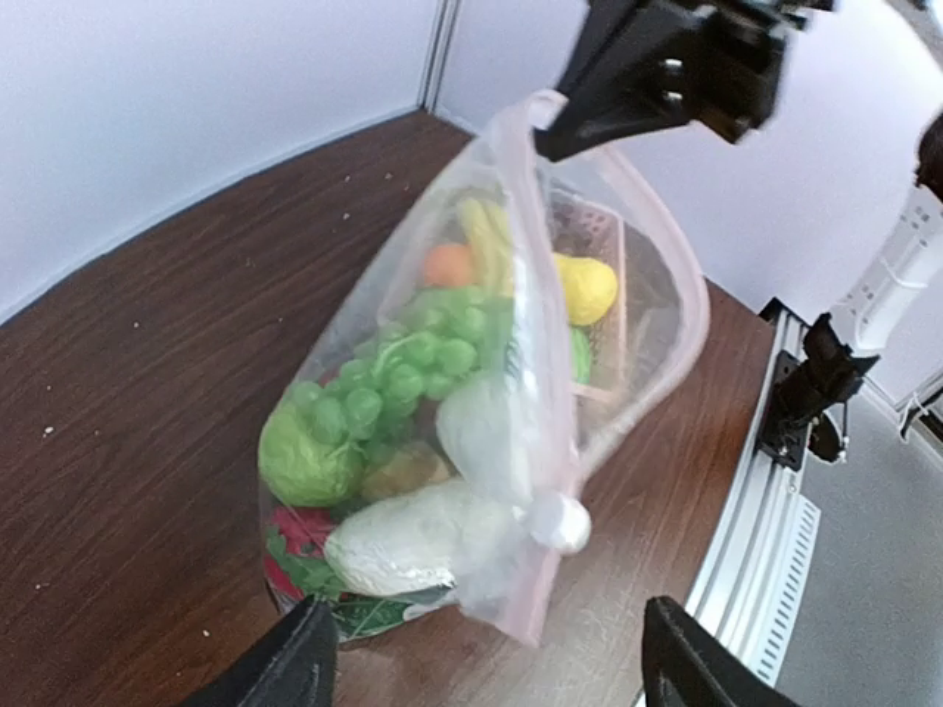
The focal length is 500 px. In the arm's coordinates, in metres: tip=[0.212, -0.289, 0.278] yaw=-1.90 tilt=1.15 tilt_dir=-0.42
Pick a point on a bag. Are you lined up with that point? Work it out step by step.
Bag: at (528, 312)
Spot straight below the gripper: (404, 691)
Offset right in the picture ≈ 0.010 m
Offset up in the picture ≈ 0.086 m
Picture right, in the arm's axes = (cos(yaw), sin(yaw)) = (cos(-1.90), sin(-1.90)) = (-0.323, -0.946)
Picture up, in the arm's axes = (-sin(yaw), cos(yaw)) = (0.946, -0.323)
Move = offset right × picture right + offset up × picture up = 0.010 × (-0.323, -0.946) + 0.086 × (0.946, -0.323) = (0.078, -0.037) m
New position = tip + move = (0.212, -0.289) + (0.078, -0.037) = (0.290, -0.326) m
Distance to move = √(0.078² + (-0.037)²) = 0.086 m
Lined up (within 0.02 m)? 0.086 ≥ 0.02, so no
